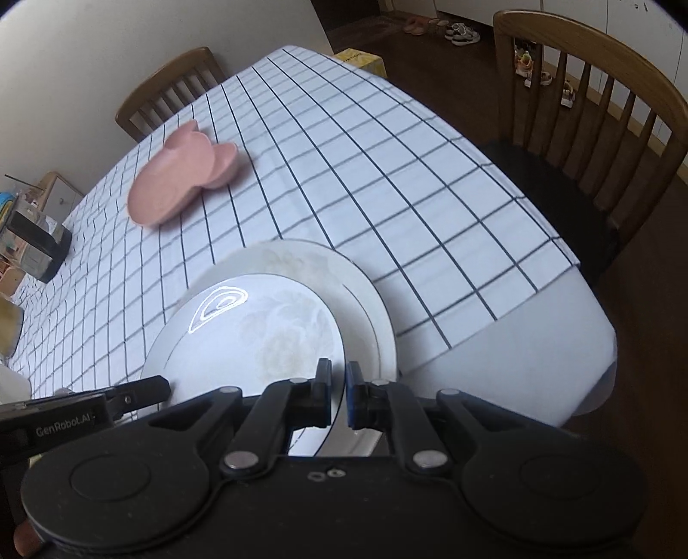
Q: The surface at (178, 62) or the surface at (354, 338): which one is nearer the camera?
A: the surface at (354, 338)
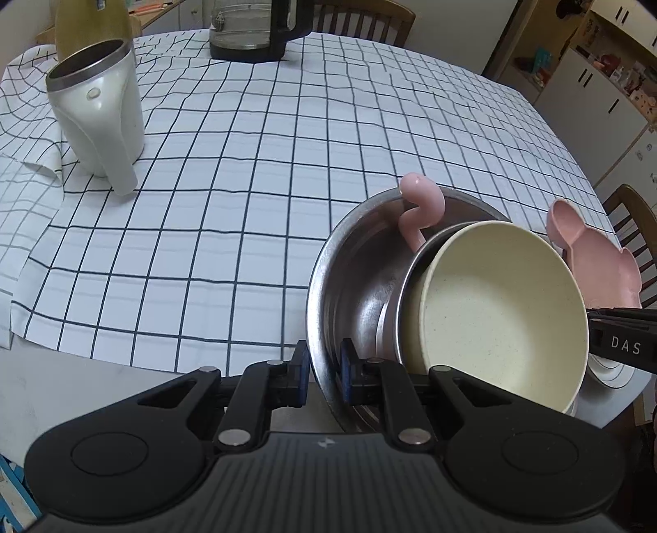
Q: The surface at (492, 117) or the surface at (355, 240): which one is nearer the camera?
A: the surface at (355, 240)
